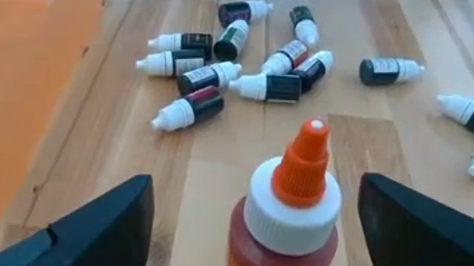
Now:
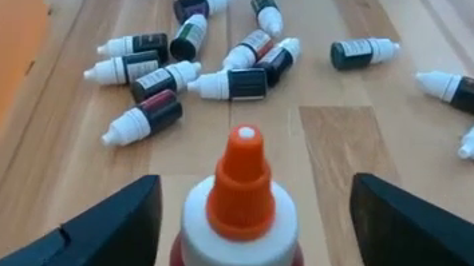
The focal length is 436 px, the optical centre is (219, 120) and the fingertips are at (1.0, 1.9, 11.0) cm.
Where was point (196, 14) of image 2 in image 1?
[239, 19]
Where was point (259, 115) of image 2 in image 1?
[290, 118]
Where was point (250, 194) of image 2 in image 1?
[312, 171]
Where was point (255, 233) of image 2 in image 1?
[308, 202]
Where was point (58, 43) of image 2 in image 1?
[110, 32]
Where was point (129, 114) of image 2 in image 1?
[177, 103]
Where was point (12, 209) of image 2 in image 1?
[70, 175]
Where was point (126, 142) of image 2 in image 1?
[172, 128]
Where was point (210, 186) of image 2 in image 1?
[278, 162]
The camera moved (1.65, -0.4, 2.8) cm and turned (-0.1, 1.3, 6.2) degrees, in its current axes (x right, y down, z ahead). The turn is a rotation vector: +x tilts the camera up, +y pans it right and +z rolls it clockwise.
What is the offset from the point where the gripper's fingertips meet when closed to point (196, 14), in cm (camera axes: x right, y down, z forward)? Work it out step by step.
In image 1: (239, 19)
Lens distortion: small
Without the rotation = (239, 19) rotated by (0.1, -1.3, -6.2) degrees = (218, 17)
Disparity in x = 218 - 196 = 22 px
Pixels from centre = 218 - 219 = -1 px
Depth = (focal length * move right - pixels from centre * move ahead) / disparity = (436 * 1.65 - (-1) * 2.8) / 22 = (719.4 - (-2.8)) / 22 = 722.2 / 22 = 32.8 cm
Right of the camera = (x - centre x) * depth / focal length = (196 - 219) * 32.8 / 436 = -1.7 cm
Down from the camera = (y - centre y) * depth / focal length = (14 - 120) * 32.8 / 436 = -8.0 cm
Offset = (right, down, depth) - fingertips = (-1.7, -8.0, 32.8) - (1.0, 1.9, 11.0) = (-2.7, -9.9, 21.8) cm
Would the fingertips close on that exact spot? no
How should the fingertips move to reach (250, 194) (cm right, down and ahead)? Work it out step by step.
In image 1: (312, 171)
Lens distortion: small
Without the rotation = (312, 171) rotated by (0.1, -1.3, -6.2) degrees = (307, 160)
Disparity in x = 307 - 250 = 57 px
Pixels from centre = 307 - 219 = 88 px
Depth = (focal length * move right - pixels from centre * move ahead) / disparity = (436 * 1.65 - 88 * 2.8) / 57 = (719.4 - 246.4) / 57 = 473 / 57 = 8.3 cm
Right of the camera = (x - centre x) * depth / focal length = (250 - 219) * 8.3 / 436 = 0.6 cm
Down from the camera = (y - centre y) * depth / focal length = (194 - 120) * 8.3 / 436 = 1.4 cm
Offset = (right, down, depth) - fingertips = (0.6, 1.4, 8.3) - (1.0, 1.9, 11.0) = (-0.4, -0.5, -2.7) cm
Would the fingertips close on that exact spot? maybe
